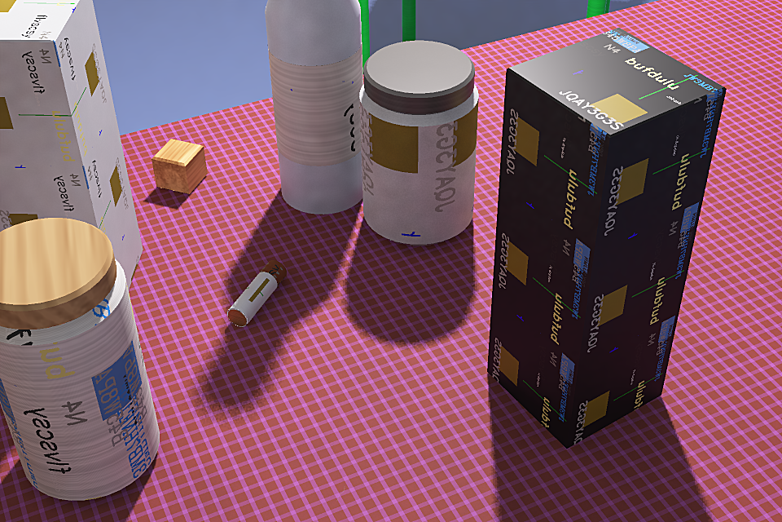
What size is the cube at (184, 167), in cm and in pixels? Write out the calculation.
Physical size ≈ 4.1 cm
Opposite edges: (151, 160), (207, 172)
Size in the image = √((207 − 151)² + (172 − 160)²) = 57 px
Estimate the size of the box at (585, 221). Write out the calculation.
Physical size ≈ 21.4 cm
Opposite edges: (542, 425), (626, 32)
Size in the image = √((626 − 542)² + (425 − 32)²) = 402 px
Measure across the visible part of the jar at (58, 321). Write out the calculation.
Physical size ≈ 14.5 cm
Opposite edges: (36, 219), (97, 498)
Size in the image = √((97 − 36)² + (498 − 219)²) = 286 px
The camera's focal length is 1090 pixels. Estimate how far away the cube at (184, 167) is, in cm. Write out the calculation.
Depth = focal length × physical size ÷ size in the image = 1090 × 4.1 ÷ 57 = 78.4 cm
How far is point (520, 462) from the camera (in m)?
0.578
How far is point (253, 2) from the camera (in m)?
2.492
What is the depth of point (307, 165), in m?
0.722
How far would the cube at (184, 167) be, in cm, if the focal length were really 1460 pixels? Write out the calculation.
Depth = focal length × physical size ÷ size in the image = 1460 × 4.1 ÷ 57 = 105.0 cm
